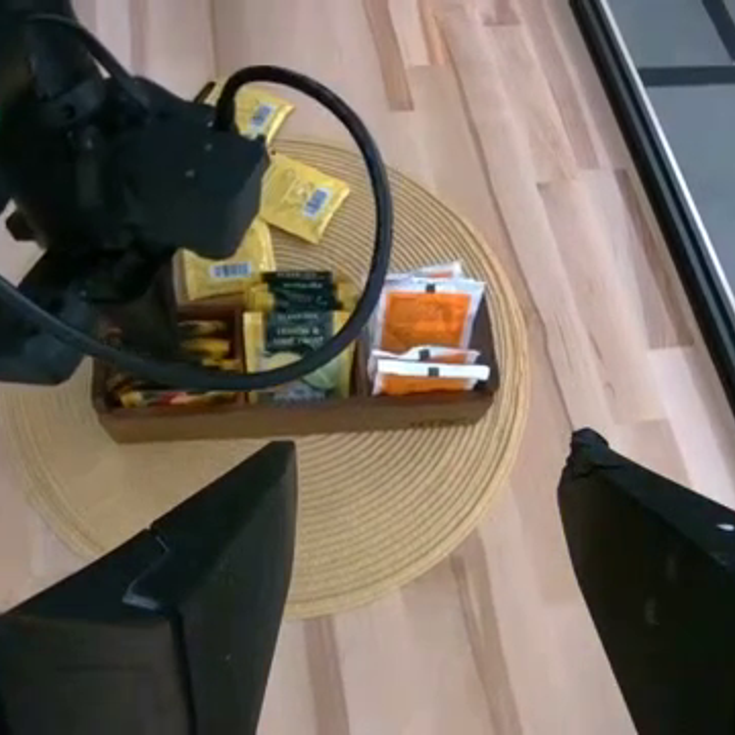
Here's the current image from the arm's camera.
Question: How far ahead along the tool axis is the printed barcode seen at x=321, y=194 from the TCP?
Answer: Something like 44 cm.

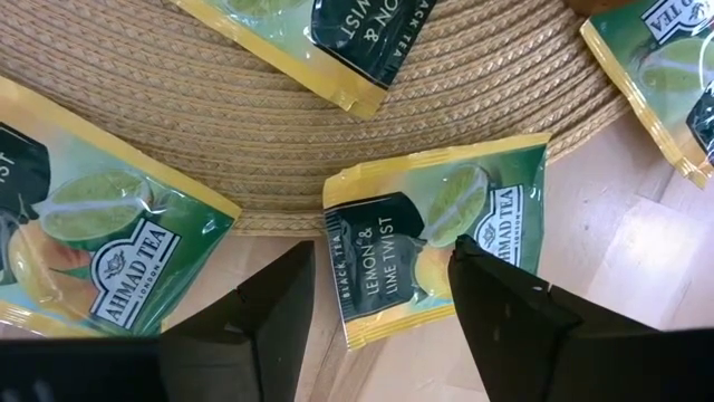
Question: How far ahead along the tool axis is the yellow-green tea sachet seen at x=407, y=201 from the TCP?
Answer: Something like 1 cm.

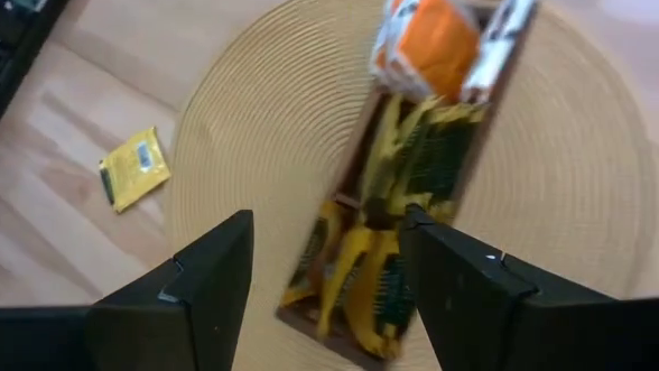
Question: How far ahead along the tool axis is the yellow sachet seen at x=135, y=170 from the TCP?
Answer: Something like 23 cm.

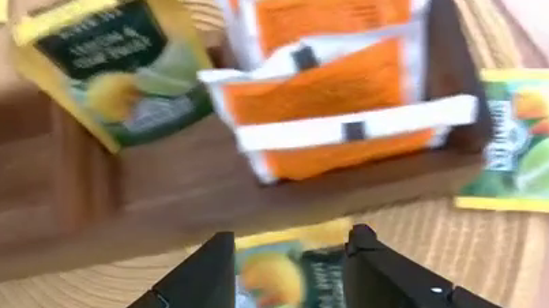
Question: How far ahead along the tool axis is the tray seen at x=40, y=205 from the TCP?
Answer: Something like 11 cm.

